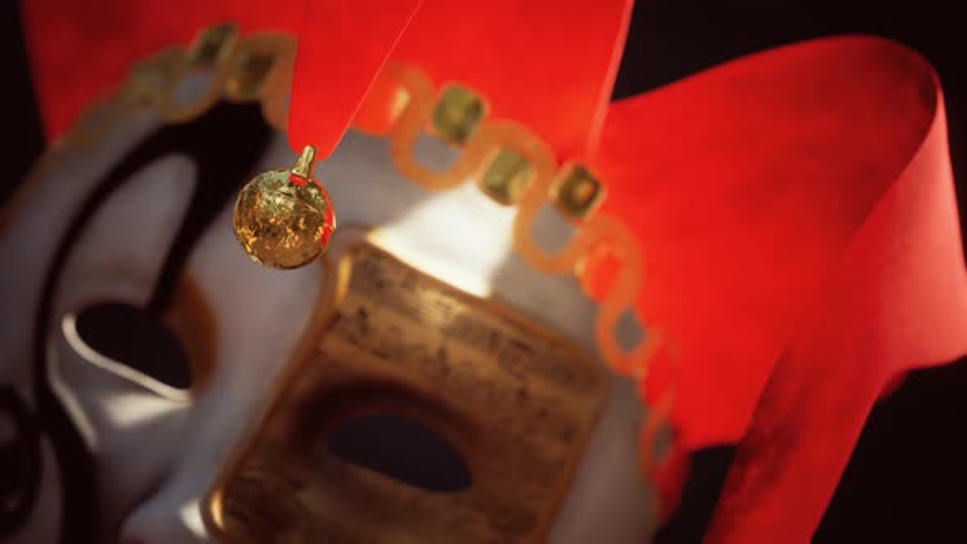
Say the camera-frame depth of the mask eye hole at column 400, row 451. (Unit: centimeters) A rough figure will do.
approximately 23 cm

